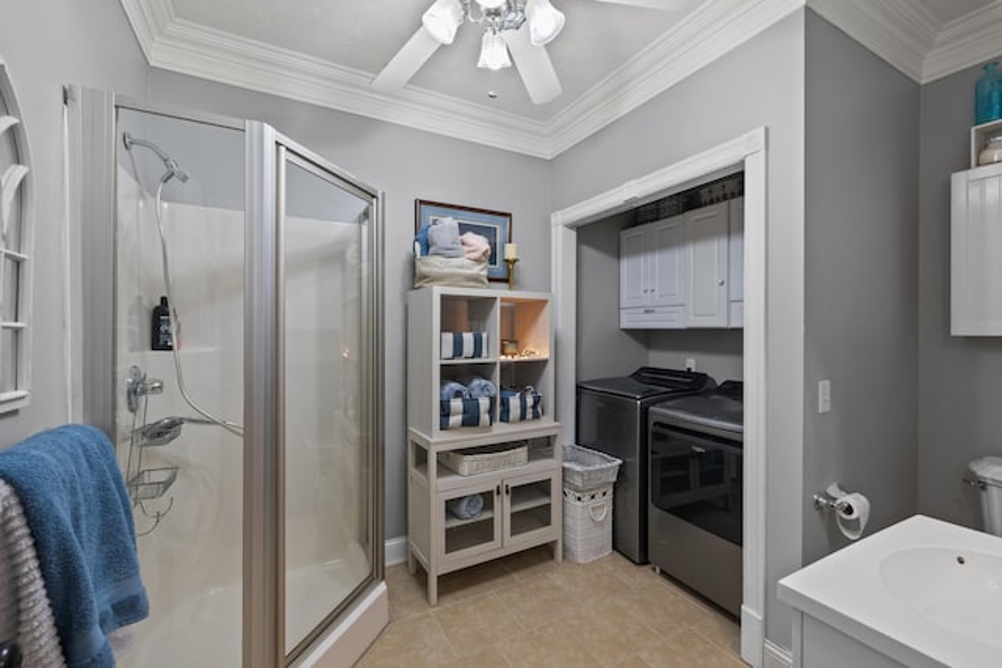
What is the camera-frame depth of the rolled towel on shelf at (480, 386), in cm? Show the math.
Opposite edges: (466, 387), (497, 387)
Physical span across the view ≈ 16.2 cm
Span in pixels = 497 − 466 = 31 px
Focal length ≈ 430 px
Distance = focal length × physical span ÷ span in pixels = 430 × 16.2 ÷ 31 = 224.7 cm
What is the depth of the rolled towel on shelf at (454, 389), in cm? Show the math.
Opposite edges: (439, 393), (469, 393)
Physical span across the view ≈ 14.9 cm
Span in pixels = 469 − 439 = 30 px
Distance = focal length × physical span ÷ span in pixels = 430 × 14.9 ÷ 30 = 213.6 cm
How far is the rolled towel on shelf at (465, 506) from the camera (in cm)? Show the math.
Opposite edges: (446, 510), (484, 502)
Physical span across the view ≈ 19.9 cm
Span in pixels = √((484 − 446)² + (510 − 502)²) = 39 px
Distance = focal length × physical span ÷ span in pixels = 430 × 19.9 ÷ 39 = 219.4 cm
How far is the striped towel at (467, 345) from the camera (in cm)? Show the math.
Opposite edges: (440, 346), (488, 345)
Physical span across the view ≈ 24.6 cm
Span in pixels = √((488 − 440)² + (346 − 345)²) = 48 px
Distance = focal length × physical span ÷ span in pixels = 430 × 24.6 ÷ 48 = 220.4 cm
